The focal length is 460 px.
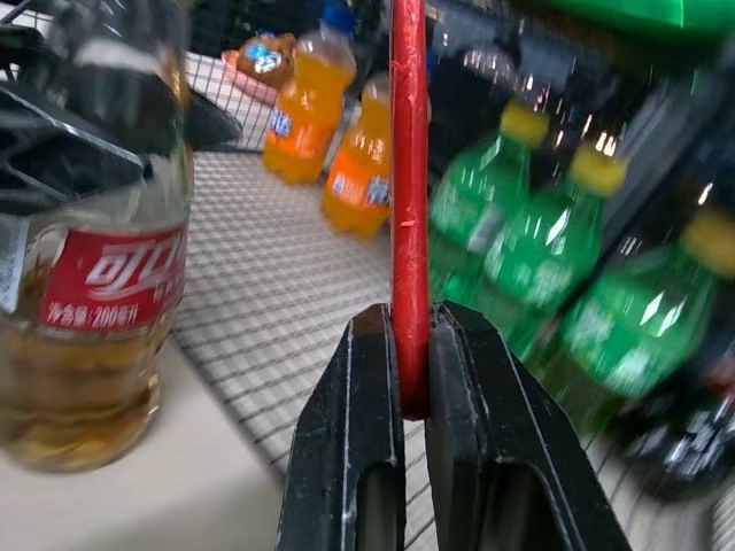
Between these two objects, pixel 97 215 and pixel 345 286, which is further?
pixel 345 286

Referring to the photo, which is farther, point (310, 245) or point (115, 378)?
point (310, 245)

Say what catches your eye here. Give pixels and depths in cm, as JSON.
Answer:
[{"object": "opener", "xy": [409, 196], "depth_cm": 8.4}]

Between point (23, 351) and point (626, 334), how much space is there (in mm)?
261

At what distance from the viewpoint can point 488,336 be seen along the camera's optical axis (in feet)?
0.258

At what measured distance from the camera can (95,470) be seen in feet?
0.562

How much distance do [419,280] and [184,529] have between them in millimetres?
147

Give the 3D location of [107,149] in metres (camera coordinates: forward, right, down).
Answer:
(0.109, -0.062, -0.029)

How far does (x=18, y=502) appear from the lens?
6.04 inches

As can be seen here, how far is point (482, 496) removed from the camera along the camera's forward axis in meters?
0.060

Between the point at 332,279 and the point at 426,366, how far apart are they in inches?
10.32

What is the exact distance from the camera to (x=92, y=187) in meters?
0.112

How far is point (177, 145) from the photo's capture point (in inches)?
5.12

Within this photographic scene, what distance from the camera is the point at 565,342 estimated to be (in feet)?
0.864

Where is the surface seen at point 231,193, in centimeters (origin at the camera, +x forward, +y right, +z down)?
(38.8, -11.3, -6.6)

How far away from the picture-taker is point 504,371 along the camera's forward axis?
70 mm

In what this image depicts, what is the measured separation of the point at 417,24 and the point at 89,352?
0.435ft

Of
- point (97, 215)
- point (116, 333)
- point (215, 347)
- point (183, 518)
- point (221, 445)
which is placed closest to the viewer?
point (97, 215)
